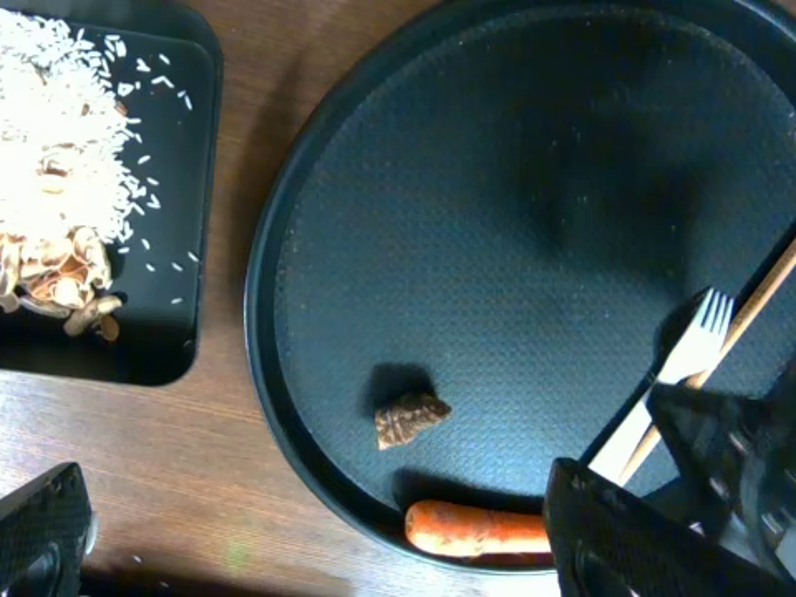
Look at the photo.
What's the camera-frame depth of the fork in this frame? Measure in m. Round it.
0.33 metres.
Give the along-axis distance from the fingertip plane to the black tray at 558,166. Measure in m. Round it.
0.23 metres.
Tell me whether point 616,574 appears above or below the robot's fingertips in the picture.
Below.
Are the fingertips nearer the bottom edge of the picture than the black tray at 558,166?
Yes.
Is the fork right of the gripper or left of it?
Right.
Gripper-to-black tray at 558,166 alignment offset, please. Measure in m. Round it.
0.13 metres to the right; 0.01 metres up.
